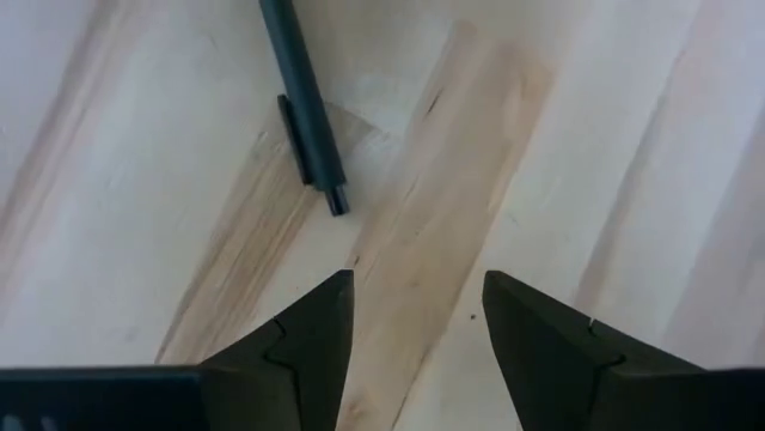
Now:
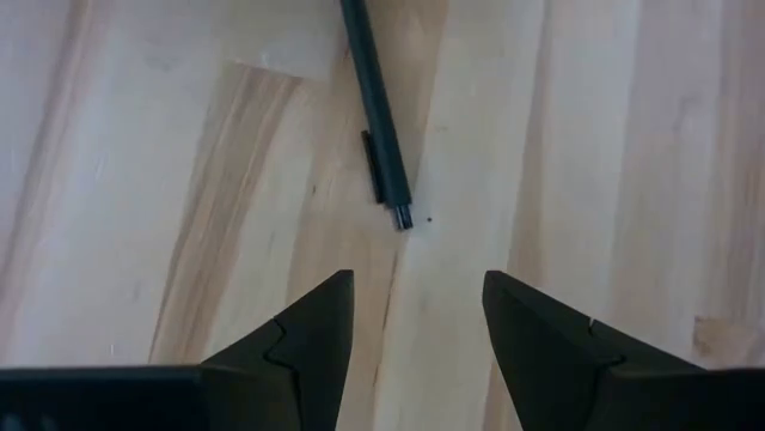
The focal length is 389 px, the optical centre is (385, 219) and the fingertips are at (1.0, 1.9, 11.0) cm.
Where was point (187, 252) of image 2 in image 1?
[197, 303]
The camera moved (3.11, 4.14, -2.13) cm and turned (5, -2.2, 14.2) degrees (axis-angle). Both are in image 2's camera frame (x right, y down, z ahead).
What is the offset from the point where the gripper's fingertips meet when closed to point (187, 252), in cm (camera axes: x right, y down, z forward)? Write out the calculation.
Match in image 1: (197, 303)
Lens distortion: small
Corrected for the turn = (197, 303) rotated by (-5, 2.2, -14.2) degrees = (241, 380)
Shift in y = 380 - 252 = 128 px
Pixels from centre = 380 - 219 = 161 px
Depth = (focal length * move down - pixels from centre * move ahead) / shift = (389 * 4.14 - 161 * (-2.13)) / 128 = (1610.46 - (-342.93)) / 128 = 1953.39 / 128 = 15.3 cm
Right of the camera = (x - centre x) * depth / focal length = (187 - 385) * 15.3 / 389 = -7.8 cm
Down from the camera = (y - centre y) * depth / focal length = (252 - 219) * 15.3 / 389 = 1.3 cm
Offset = (right, down, depth) - fingertips = (-7.8, 1.3, 15.3) - (1.0, 1.9, 11.0) = (-8.8, -0.6, 4.3) cm
Between the fingers? no
